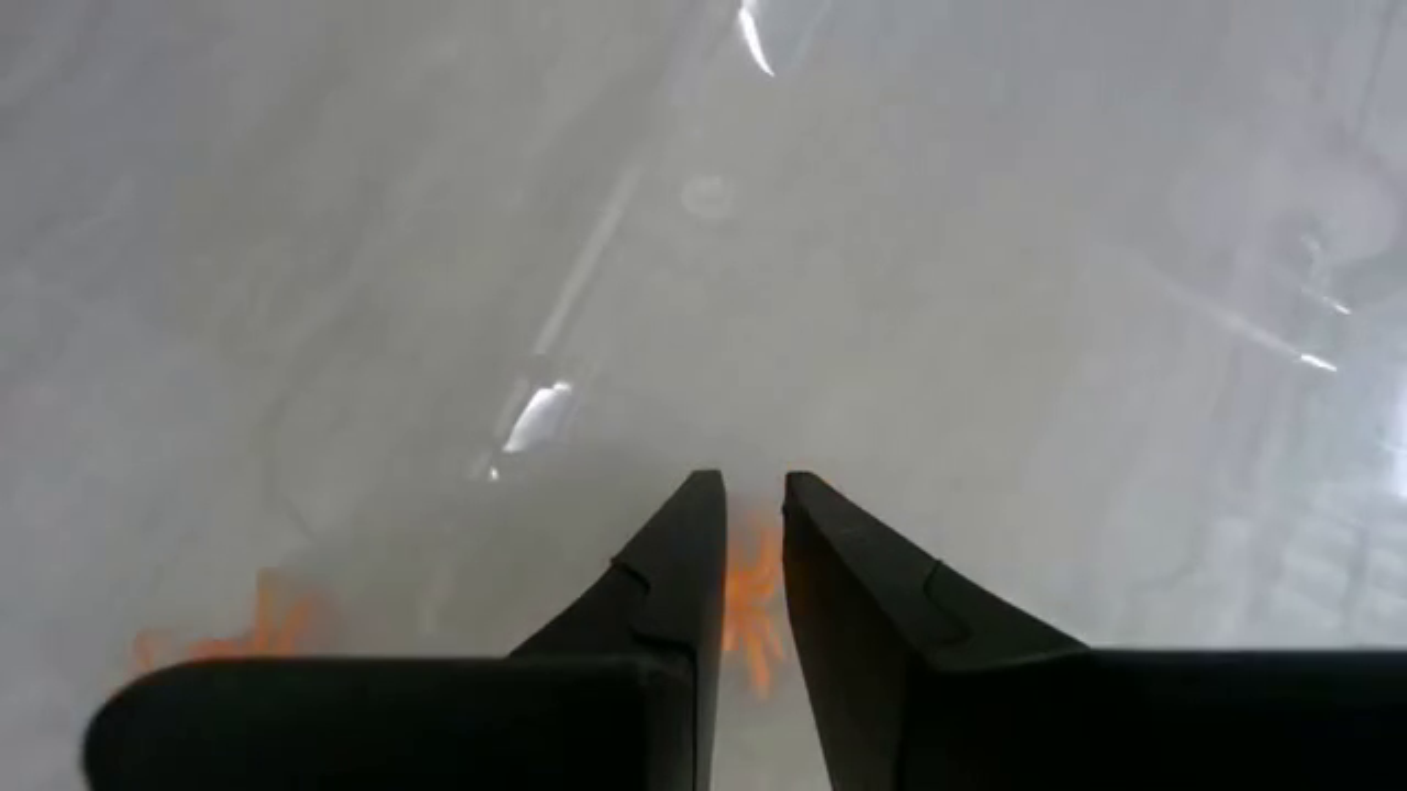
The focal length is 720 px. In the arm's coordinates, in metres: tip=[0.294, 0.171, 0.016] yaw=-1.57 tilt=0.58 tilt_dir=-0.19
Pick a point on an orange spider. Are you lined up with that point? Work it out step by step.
Orange spider: pixel (750, 583)
Where the gripper would land: (740, 520)
Gap right in the picture ≈ 0.002 m
Gap up in the picture ≈ -0.011 m
Picture right, in the arm's axes = (cos(yaw), sin(yaw)) = (cos(-1.57), sin(-1.57)) = (0.001, -1.000)
Picture up, in the arm's axes = (-sin(yaw), cos(yaw)) = (1.000, 0.001)
Move = gap right × picture right + gap up × picture up = 0.002 × (0.001, -1.000) + (-0.011) × (1.000, 0.001) = (-0.011, -0.002) m
New position = tip + move = (0.294, 0.171) + (-0.011, -0.002) = (0.283, 0.169) m
Length of the move = √((-0.011)² + (-0.002)²) = 0.011 m
Lined up (within 0.02 m)? 0.011 < 0.02, so yes
